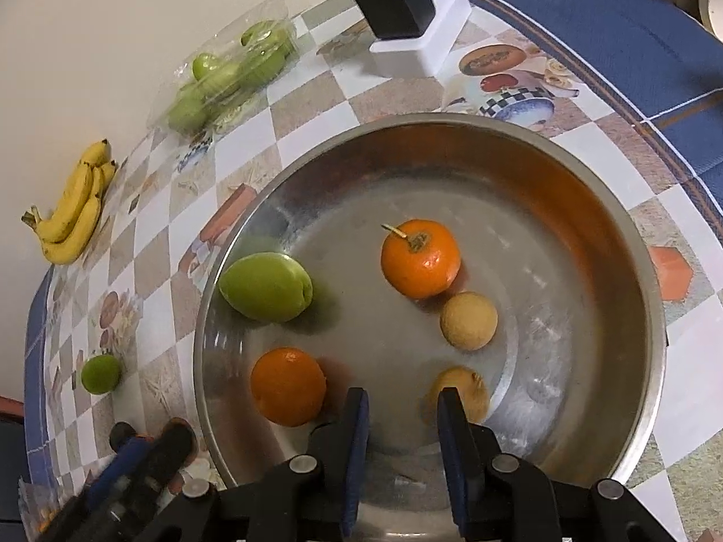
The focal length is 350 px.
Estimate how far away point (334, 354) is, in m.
0.187
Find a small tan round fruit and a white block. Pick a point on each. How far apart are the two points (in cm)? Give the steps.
Small tan round fruit: at (469, 316), depth ≈ 14.6 cm
White block: at (399, 58), depth ≈ 21.0 cm
Difference in the image plane ≈ 18.9 cm
Depth difference = 21.0 - 14.6 = 6.4 cm
Total distance = √(difference in the image plane² + depth difference²) = √(18.9² + 6.4²) = 20.0 cm
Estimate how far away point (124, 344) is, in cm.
26.6
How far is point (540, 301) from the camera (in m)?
0.157
